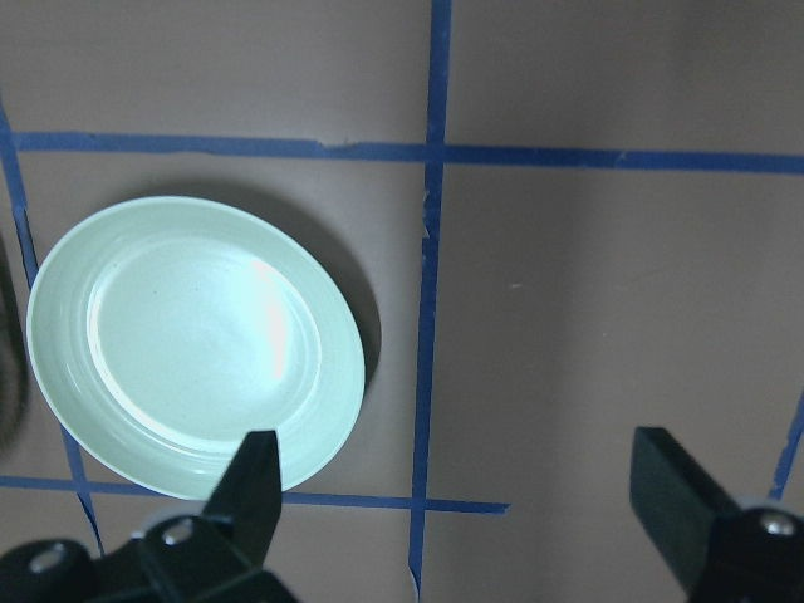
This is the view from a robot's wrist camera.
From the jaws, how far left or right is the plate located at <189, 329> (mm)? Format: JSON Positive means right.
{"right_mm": -150}
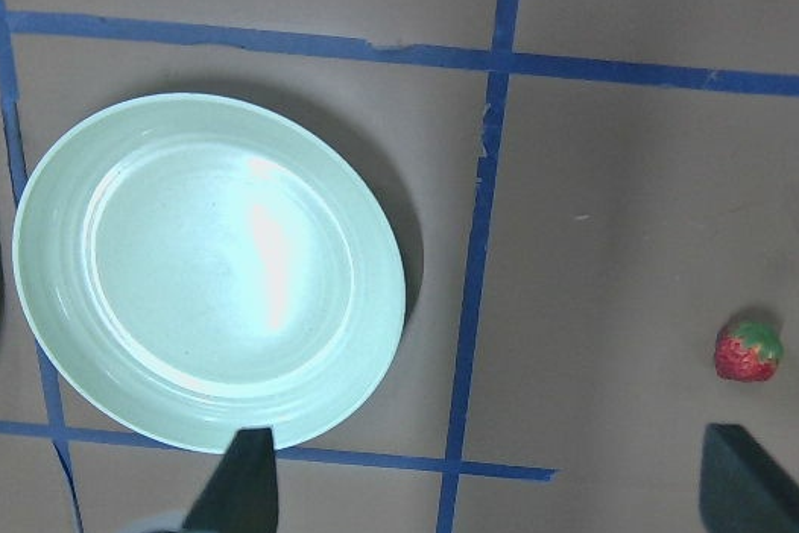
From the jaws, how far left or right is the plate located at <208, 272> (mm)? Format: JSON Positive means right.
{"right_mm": -135}
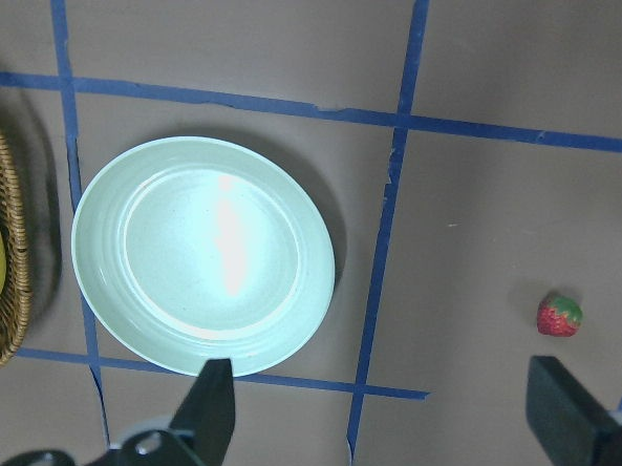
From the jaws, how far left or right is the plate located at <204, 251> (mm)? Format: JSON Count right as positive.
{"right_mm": -126}
